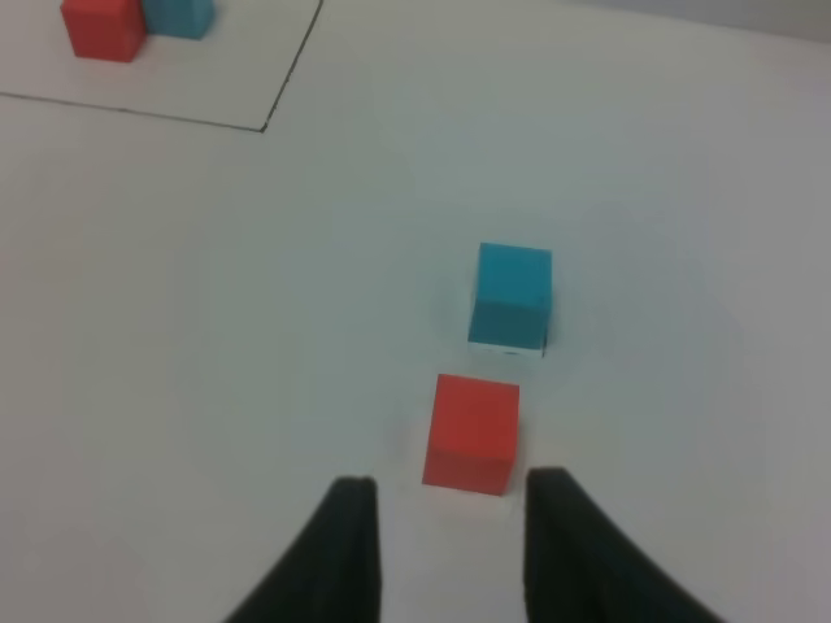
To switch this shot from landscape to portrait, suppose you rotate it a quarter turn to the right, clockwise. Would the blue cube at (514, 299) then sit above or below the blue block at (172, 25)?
below
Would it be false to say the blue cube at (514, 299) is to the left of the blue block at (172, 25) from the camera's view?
yes
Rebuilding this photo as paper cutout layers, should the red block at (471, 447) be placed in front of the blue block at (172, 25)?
yes
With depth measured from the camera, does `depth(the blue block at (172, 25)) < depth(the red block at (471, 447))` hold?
no
